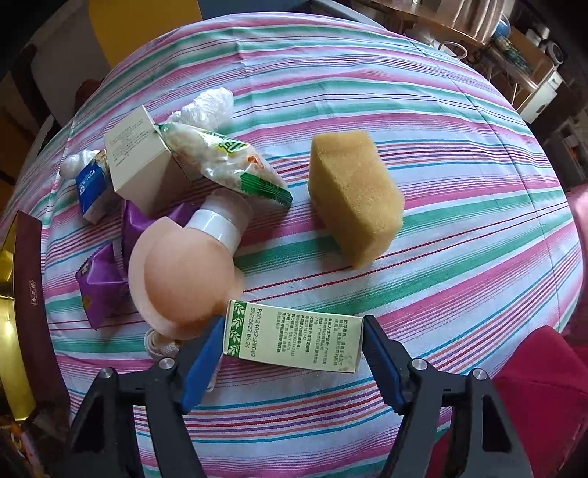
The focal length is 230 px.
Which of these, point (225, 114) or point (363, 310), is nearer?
point (363, 310)

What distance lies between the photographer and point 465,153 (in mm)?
175

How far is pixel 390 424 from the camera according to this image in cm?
11.8

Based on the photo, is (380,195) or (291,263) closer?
(380,195)

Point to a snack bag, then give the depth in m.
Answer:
[224,160], 0.125 m

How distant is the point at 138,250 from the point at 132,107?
28.0 centimetres

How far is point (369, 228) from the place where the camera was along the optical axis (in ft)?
0.327

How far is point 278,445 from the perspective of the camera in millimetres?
119

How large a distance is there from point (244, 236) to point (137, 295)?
0.279 ft

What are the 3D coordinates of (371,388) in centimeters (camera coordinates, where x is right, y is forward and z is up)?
(5.3, 12.7, -8.8)

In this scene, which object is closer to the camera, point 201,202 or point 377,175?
point 377,175

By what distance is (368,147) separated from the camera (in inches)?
4.36

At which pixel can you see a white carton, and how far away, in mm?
(142, 163), 123 mm

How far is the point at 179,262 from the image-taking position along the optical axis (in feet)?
0.353

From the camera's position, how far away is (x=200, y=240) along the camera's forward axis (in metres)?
0.115

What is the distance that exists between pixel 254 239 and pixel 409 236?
115 mm

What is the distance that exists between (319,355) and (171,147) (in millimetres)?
162

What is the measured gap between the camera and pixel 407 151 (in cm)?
17.5

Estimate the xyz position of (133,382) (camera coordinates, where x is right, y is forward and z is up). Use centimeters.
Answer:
(-5.8, 5.8, -4.6)

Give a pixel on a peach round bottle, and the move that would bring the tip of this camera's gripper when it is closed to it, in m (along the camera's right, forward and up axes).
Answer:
(184,274), offset (-0.057, -0.022, 0.028)

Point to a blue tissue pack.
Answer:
(90, 183)
